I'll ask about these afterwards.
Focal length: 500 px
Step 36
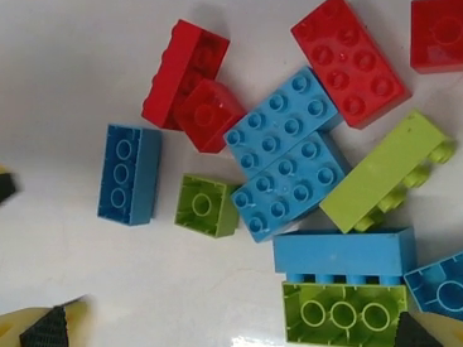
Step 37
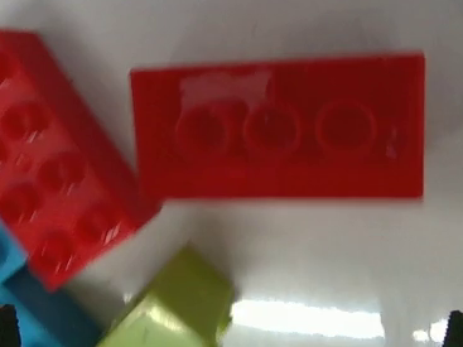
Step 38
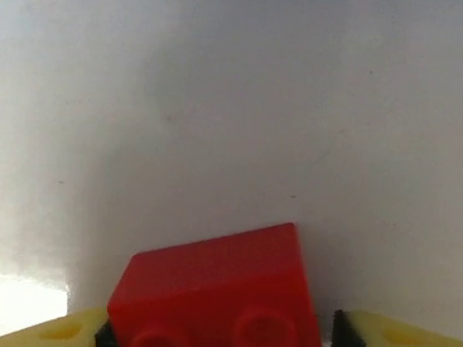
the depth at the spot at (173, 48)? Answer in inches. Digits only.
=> 3.3
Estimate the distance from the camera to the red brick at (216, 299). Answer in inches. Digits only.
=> 2.9
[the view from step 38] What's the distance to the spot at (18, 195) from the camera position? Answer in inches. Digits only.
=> 3.7
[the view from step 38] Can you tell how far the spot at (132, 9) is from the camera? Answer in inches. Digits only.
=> 3.3
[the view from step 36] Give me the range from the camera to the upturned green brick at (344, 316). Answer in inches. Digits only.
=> 9.8
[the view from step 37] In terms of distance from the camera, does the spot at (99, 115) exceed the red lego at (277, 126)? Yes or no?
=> yes
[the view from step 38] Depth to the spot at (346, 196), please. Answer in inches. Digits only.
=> 3.6
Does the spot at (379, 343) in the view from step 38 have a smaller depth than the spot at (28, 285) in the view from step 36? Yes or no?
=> yes
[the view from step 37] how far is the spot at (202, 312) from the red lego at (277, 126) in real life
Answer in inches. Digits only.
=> 1.9
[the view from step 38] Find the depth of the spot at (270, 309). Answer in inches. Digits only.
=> 2.8
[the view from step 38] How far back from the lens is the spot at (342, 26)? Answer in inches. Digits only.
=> 3.2
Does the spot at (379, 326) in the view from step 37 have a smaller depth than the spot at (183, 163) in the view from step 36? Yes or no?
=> yes
